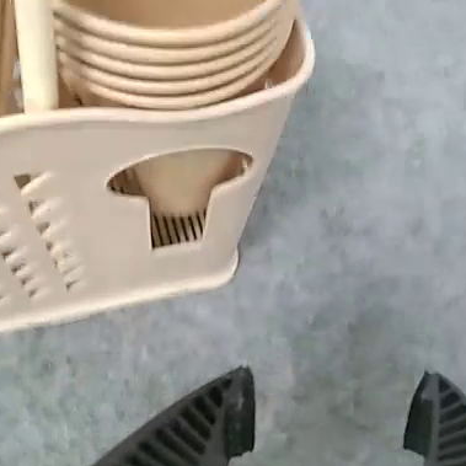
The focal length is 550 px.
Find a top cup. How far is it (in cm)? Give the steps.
Location: (165, 23)
Edge pixels: (69, 23), (261, 23)
Span in pixels = 261 - 69 = 192 px
Real span ≈ 5.0 cm
Distance = focal length · real span / span in pixels = 550 · 5.0 / 192 = 14.3 cm
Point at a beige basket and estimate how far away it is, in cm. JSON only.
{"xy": [42, 245], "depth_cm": 19.7}
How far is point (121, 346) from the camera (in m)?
0.274
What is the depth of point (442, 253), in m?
0.334
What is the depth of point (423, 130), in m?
0.363
